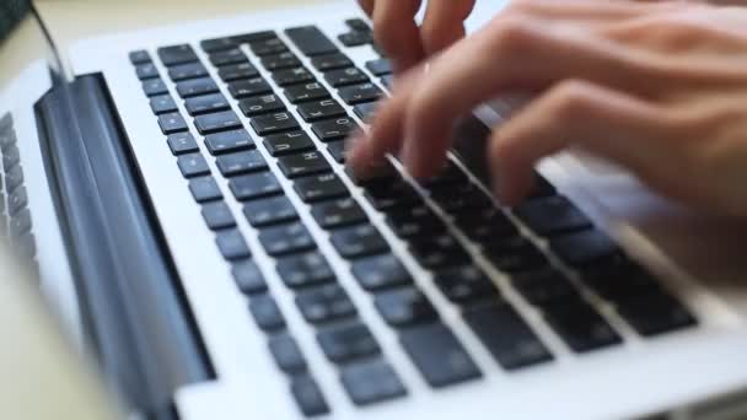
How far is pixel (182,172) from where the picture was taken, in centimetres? Approximately 47.1 centimetres.
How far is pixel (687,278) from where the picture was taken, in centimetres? Approximately 39.4 centimetres.
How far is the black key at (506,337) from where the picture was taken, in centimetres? Approximately 37.1 centimetres.
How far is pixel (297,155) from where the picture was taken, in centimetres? Approximately 47.7 centimetres.
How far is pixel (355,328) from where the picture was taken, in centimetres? Approximately 37.7 centimetres.
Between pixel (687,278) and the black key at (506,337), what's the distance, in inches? Estimated: 2.3 inches.
